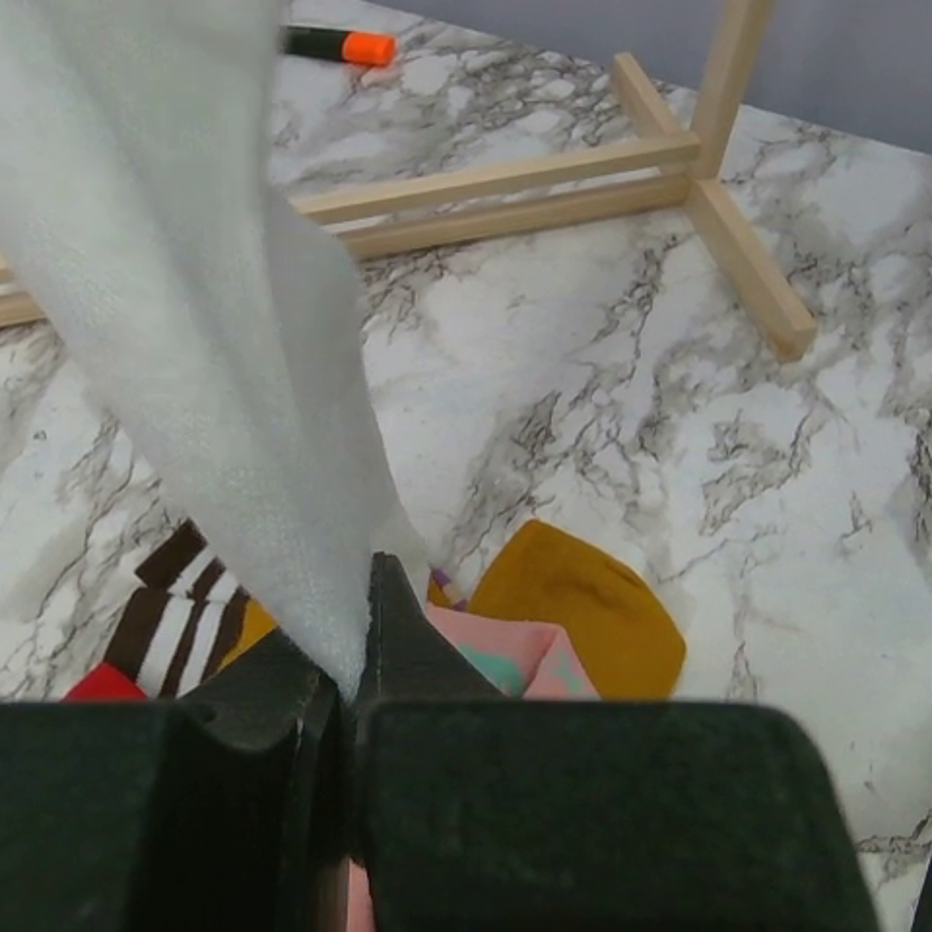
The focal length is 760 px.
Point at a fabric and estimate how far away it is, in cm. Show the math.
Pixel: (548, 577)
Opposite edges: (498, 556), (679, 674)
Span in the image = √((679 − 498)² + (674 − 556)²) = 216 px
True span ≈ 8.2 cm
Distance = focal length × true span ÷ span in the image = 760 × 8.2 ÷ 216 = 28.9 cm
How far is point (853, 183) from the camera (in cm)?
46.4
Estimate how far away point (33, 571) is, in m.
0.345
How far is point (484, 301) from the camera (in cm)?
42.5
